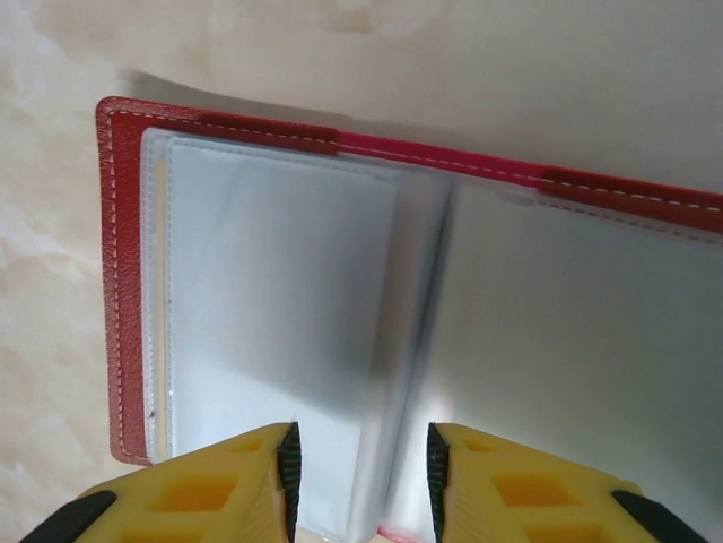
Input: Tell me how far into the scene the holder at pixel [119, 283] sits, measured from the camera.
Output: roughly 0.118m
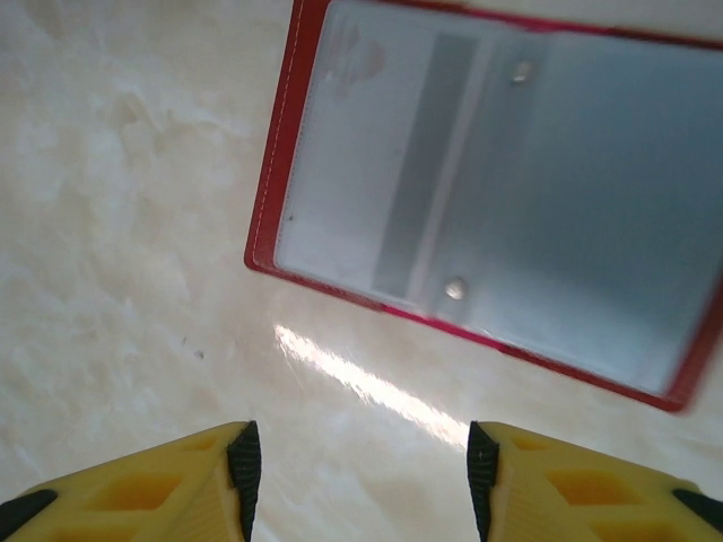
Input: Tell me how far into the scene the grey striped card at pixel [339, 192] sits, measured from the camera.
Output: roughly 0.157m
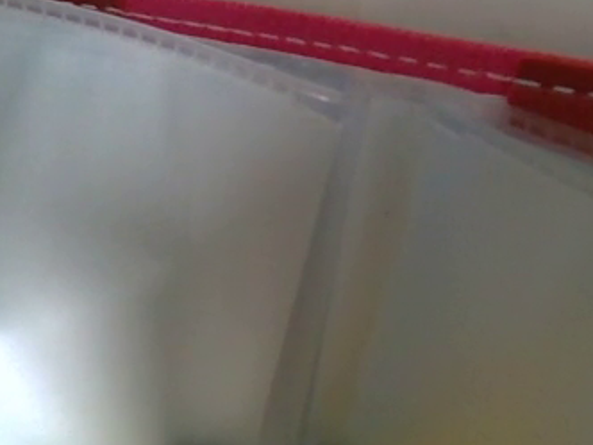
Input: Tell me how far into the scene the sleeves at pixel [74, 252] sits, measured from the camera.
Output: roughly 0.083m
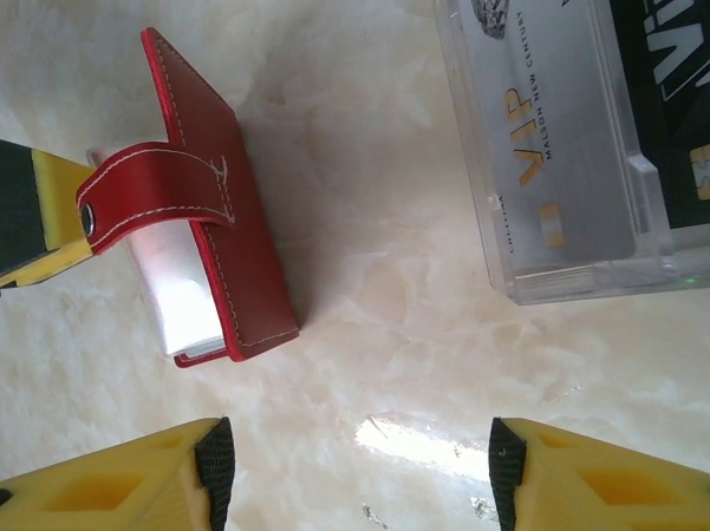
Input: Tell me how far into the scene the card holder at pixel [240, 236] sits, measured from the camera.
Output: roughly 0.168m
